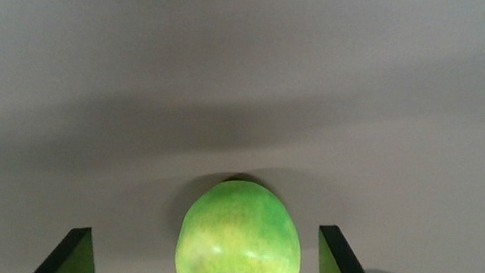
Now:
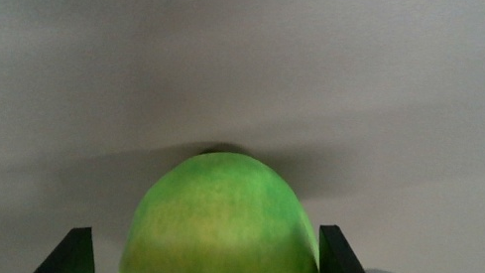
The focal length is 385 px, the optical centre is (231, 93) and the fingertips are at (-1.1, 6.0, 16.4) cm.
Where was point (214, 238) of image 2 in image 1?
[232, 235]
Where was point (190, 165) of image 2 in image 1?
[218, 189]
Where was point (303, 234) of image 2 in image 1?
[286, 234]
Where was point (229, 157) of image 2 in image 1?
[243, 184]
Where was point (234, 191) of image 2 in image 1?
[245, 207]
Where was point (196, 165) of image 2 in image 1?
[222, 190]
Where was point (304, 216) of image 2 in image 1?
[290, 223]
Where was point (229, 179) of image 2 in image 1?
[242, 200]
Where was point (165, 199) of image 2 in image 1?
[203, 211]
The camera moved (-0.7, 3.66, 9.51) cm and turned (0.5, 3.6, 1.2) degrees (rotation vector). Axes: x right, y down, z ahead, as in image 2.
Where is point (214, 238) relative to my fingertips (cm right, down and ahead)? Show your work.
Same point in image 1: (232, 235)
Lens distortion: small
With the camera's turn undone = (232, 235) rotated by (-0.5, -3.6, -1.2) degrees = (211, 239)
Parallax in x = 211 - 214 = -3 px, too small to triangulate
Estimated depth ~ 13.1 cm
Right of the camera = (x - centre x) * depth / focal length = (214 - 231) * 13.1 / 385 = -0.6 cm
Down from the camera = (y - centre y) * depth / focal length = (238 - 93) * 13.1 / 385 = 4.9 cm
Offset = (right, down, depth) - fingertips = (-0.6, 4.9, 13.1) - (-1.1, 6.0, 16.4) = (0.5, -1.1, -3.3) cm
Between the fingers? maybe
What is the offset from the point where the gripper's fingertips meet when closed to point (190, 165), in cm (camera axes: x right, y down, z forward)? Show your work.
Same point in image 1: (218, 189)
Lens distortion: small
With the camera's turn undone = (218, 189) rotated by (-0.5, -3.6, -1.2) degrees = (196, 193)
Parallax in y = 193 - 165 = 28 px
Pixels from centre = 193 - 93 = 100 px
Depth = (focal length * move down - pixels from centre * move ahead) / parallax = (385 * 3.66 - 100 * 9.51) / 28 = (1409.1 - 951) / 28 = 458.1 / 28 = 16.4 cm
Right of the camera = (x - centre x) * depth / focal length = (190 - 231) * 16.4 / 385 = -1.7 cm
Down from the camera = (y - centre y) * depth / focal length = (165 - 93) * 16.4 / 385 = 3.1 cm
Offset = (right, down, depth) - fingertips = (-1.7, 3.1, 16.4) - (-1.1, 6.0, 16.4) = (-0.6, -2.9, 0.0) cm
Between the fingers? no
